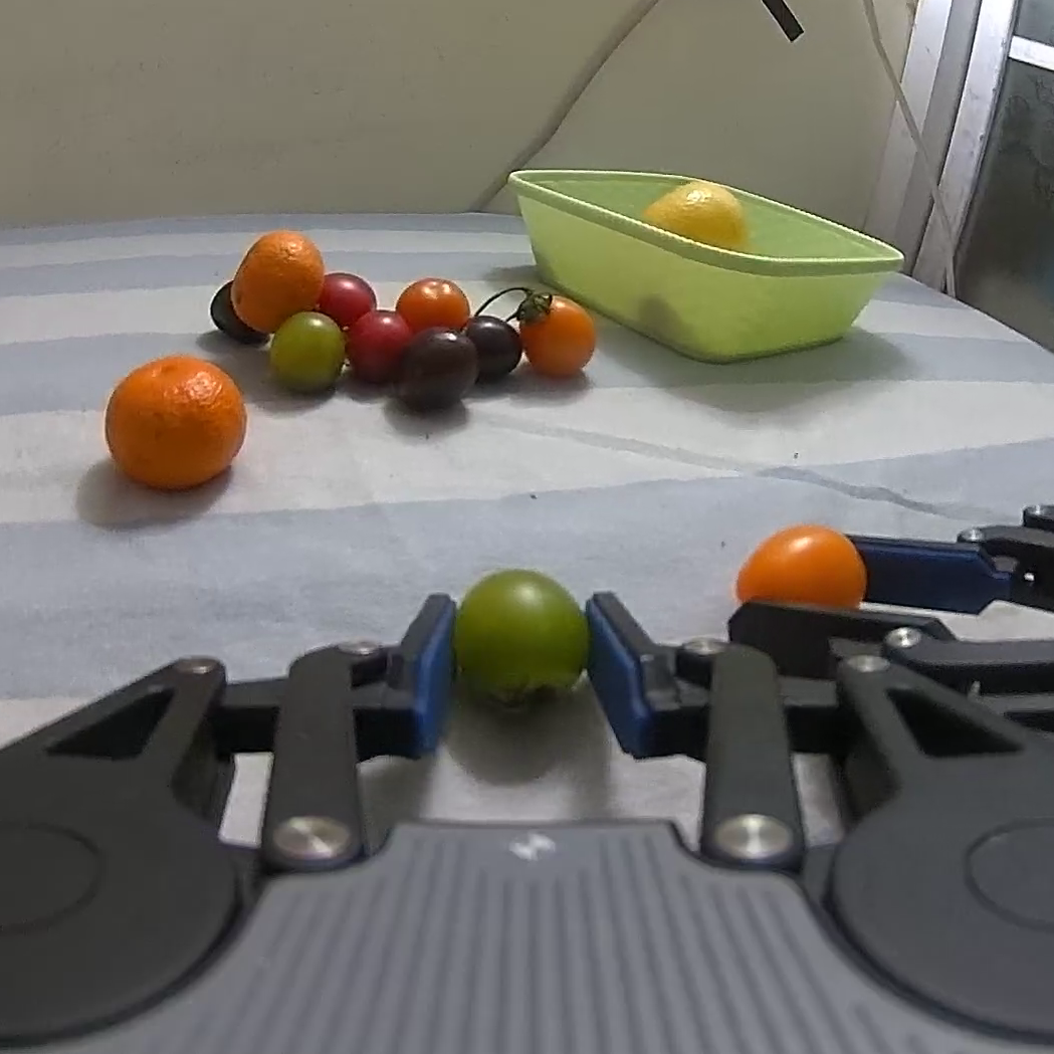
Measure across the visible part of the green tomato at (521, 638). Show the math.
Physical size ≈ 2.6 cm
Edges: (521, 570), (521, 702)
Apparent size = 702 - 570 = 132 px
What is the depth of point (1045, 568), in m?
0.153
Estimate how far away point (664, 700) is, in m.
0.104
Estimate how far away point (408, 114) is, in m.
0.495
